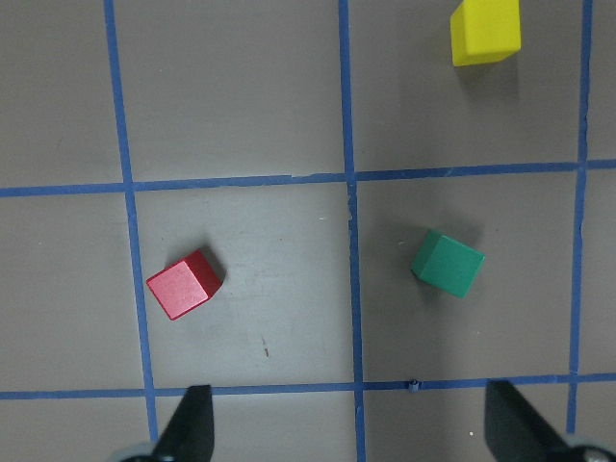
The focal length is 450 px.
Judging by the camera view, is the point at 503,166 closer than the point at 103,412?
Yes

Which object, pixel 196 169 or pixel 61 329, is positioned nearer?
pixel 196 169

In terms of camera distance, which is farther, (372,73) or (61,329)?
(61,329)

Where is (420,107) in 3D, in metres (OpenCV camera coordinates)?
(0.113, -0.129, 0.460)

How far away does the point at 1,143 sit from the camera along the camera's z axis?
0.476 m

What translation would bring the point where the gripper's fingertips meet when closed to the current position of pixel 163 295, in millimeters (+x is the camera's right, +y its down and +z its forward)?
(-159, 5, 285)

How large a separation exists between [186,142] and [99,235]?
0.141 meters

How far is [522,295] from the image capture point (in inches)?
19.13

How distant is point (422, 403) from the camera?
20.01 inches

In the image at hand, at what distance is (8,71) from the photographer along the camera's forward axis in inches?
18.30

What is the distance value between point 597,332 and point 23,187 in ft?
2.123

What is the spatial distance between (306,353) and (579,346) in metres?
0.303

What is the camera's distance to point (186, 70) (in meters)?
0.460

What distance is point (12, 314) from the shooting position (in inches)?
19.88

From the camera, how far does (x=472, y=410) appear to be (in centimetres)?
50.8

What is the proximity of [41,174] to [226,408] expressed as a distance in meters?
0.330

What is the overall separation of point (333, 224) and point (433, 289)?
0.131 meters

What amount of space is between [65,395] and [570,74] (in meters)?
0.654

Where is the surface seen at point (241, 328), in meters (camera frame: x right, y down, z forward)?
(-0.078, 0.108, 0.502)

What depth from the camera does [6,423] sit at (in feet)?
1.723

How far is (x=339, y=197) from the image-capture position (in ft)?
1.560

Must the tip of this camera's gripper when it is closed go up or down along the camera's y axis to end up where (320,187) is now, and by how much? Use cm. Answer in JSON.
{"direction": "up", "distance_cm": 10.6}

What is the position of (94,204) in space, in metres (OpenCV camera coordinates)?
(-0.234, -0.031, 0.485)

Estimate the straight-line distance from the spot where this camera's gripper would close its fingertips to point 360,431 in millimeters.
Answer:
398

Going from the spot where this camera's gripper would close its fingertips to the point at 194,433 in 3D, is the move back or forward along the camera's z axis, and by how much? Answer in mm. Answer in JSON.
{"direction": "back", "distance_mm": 35}
